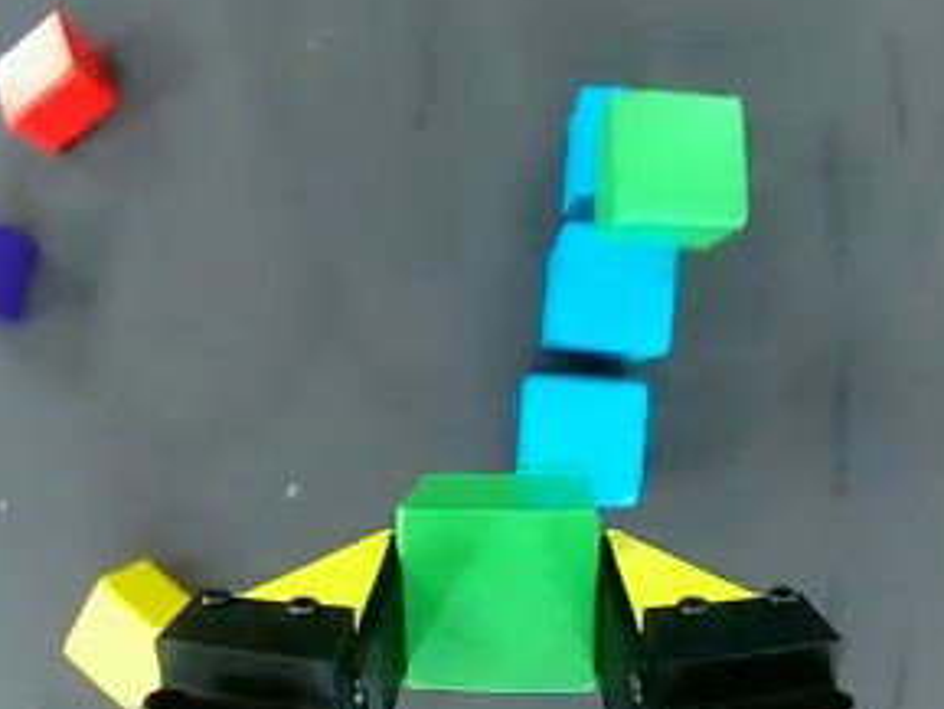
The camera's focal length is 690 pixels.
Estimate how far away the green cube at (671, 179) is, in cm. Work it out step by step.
True size ≈ 3.2 cm
Edge pixels: (671, 93), (671, 240)
Size in pixels = 240 - 93 = 147 px
Distance from the camera = focal length × true size / size in pixels = 690 × 3.2 / 147 = 15.0 cm
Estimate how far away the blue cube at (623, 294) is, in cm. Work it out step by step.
True size ≈ 3.2 cm
Edge pixels: (548, 284), (674, 301)
Size in pixels = √((674 - 548)² + (301 - 284)²) = 127 px
Distance from the camera = focal length × true size / size in pixels = 690 × 3.2 / 127 = 17.4 cm
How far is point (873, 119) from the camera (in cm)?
20.9
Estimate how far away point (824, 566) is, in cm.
18.9
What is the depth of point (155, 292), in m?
0.194
